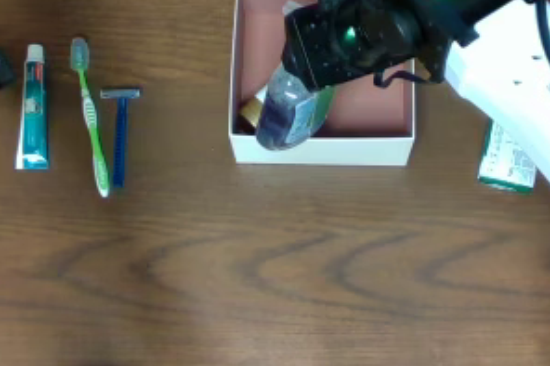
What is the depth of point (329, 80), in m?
0.67
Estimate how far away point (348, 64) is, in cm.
67.0
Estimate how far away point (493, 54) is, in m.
0.48
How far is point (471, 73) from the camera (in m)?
0.50
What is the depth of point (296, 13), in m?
0.66
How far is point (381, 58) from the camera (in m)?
0.64
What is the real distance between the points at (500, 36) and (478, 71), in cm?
2.4
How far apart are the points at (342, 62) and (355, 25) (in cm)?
5.3
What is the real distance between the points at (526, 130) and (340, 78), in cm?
20.8
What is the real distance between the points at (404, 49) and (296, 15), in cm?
15.5
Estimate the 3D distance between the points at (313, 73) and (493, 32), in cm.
19.7
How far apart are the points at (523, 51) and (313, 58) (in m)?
0.21
